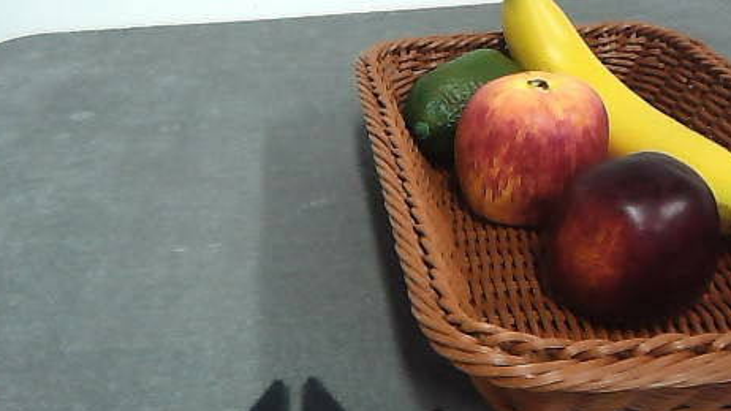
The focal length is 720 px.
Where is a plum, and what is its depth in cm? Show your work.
Pixel: (630, 239)
Opposite edges: (630, 155), (630, 324)
Size in the image = 324 − 155 = 169 px
True size ≈ 6.5 cm
Depth = focal length × true size / size in the image = 720 × 6.5 / 169 = 27.7 cm
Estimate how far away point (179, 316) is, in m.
0.326
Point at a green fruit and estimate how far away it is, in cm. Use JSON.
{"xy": [437, 100], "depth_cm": 38.5}
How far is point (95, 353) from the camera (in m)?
0.309
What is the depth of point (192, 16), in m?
0.696
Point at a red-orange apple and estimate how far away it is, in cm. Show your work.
Pixel: (532, 128)
Opposite edges: (467, 200), (583, 81)
Size in the image = √((583 − 467)² + (200 − 81)²) = 166 px
True size ≈ 7.5 cm
Depth = focal length × true size / size in the image = 720 × 7.5 / 166 = 32.5 cm
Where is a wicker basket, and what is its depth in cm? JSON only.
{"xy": [560, 377], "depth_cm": 20.5}
